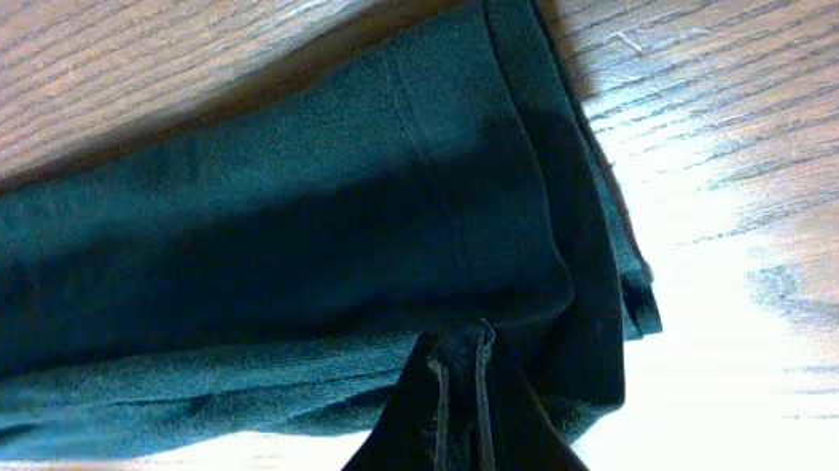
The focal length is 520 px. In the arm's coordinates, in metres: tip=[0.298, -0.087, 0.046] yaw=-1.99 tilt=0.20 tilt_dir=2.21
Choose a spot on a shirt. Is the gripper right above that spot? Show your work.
Shirt: pixel (430, 201)
Spot straight below the gripper: (478, 208)
Error right in the image: about -0.013 m
Error up in the image: about -0.001 m
Image right, in the arm's axes = (cos(yaw), sin(yaw)) = (cos(-1.99), sin(-1.99)) = (-0.407, -0.913)
Image up, in the arm's axes = (-sin(yaw), cos(yaw)) = (0.913, -0.407)
Move = error right * image right + error up * image up = -0.013 * (-0.407, -0.913) + (-0.001) * (0.913, -0.407) = (0.004, 0.012) m
Goal = tip + move = (0.298, -0.087) + (0.004, 0.012) = (0.302, -0.075) m
Distance to move = sqrt(0.004^2 + 0.012^2) = 0.013 m
Lined up (within 0.02 m)? 0.013 < 0.02, so yes
